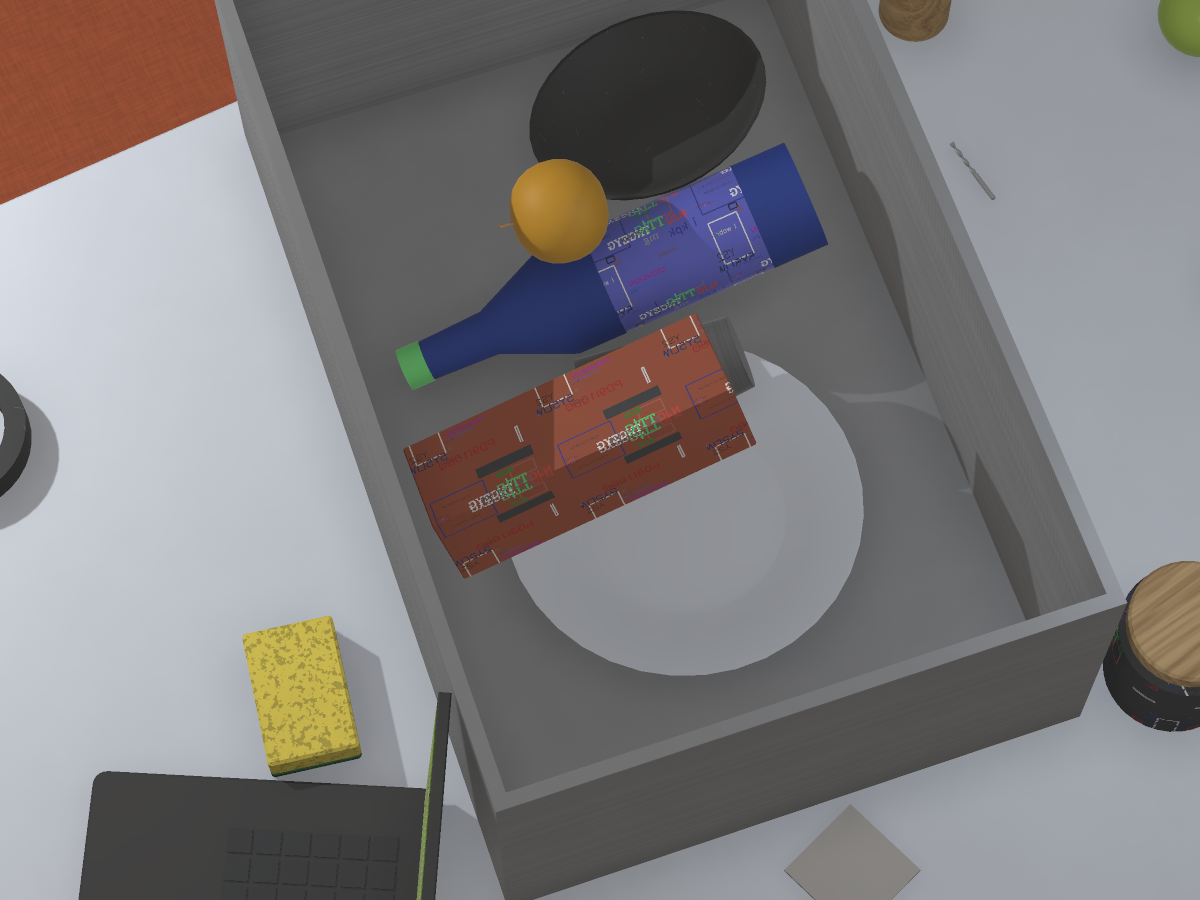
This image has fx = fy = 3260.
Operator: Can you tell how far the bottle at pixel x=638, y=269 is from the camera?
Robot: Approx. 219 centimeters
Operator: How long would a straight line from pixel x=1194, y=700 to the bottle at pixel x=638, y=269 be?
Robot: Approx. 47 centimeters
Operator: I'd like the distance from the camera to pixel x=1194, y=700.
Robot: Approx. 209 centimeters
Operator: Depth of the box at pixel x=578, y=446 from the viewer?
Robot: Approx. 208 centimeters
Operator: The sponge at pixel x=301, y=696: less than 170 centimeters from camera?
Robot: No
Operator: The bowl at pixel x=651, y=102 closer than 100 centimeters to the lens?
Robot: No
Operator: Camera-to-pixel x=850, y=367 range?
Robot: Approx. 226 centimeters
